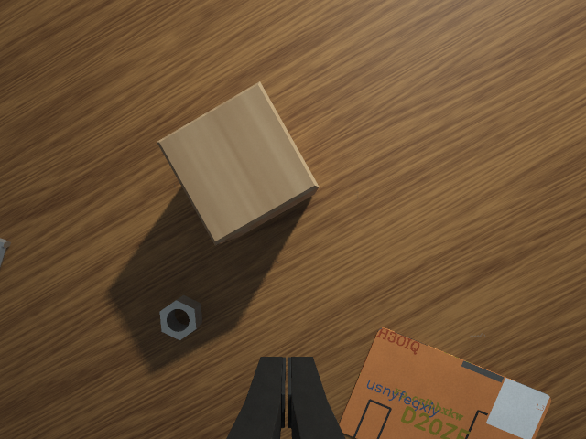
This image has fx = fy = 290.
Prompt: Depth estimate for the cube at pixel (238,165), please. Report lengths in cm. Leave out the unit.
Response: 9.6

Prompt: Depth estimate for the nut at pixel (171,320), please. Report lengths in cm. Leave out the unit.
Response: 13.5

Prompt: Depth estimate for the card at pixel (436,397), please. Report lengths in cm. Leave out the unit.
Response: 13.5

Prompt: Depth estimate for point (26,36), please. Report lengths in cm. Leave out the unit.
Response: 13.9

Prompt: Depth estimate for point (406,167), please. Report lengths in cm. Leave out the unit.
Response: 13.4

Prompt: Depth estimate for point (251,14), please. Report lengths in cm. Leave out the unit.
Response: 13.5

